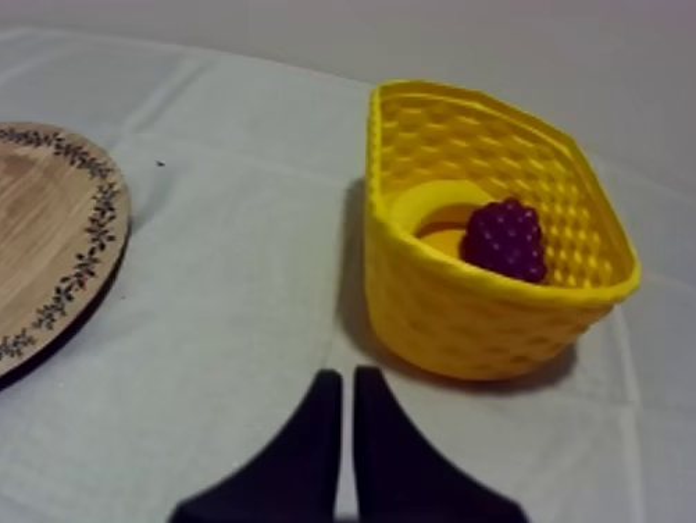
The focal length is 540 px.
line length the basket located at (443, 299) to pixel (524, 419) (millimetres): 115
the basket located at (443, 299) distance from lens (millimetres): 273
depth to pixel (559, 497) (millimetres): 284
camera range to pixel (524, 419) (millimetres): 323
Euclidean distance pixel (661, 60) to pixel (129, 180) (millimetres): 598
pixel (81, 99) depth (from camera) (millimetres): 483
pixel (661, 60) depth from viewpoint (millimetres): 541
